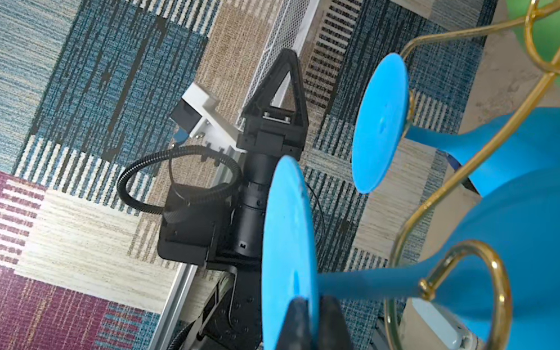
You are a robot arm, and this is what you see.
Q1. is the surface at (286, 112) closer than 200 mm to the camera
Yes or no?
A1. no

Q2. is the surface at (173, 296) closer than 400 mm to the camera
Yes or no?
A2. no

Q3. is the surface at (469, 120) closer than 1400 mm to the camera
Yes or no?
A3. yes

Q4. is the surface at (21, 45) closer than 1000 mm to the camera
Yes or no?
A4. yes

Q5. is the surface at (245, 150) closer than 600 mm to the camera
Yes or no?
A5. yes

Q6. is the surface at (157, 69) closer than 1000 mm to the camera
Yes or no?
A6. yes

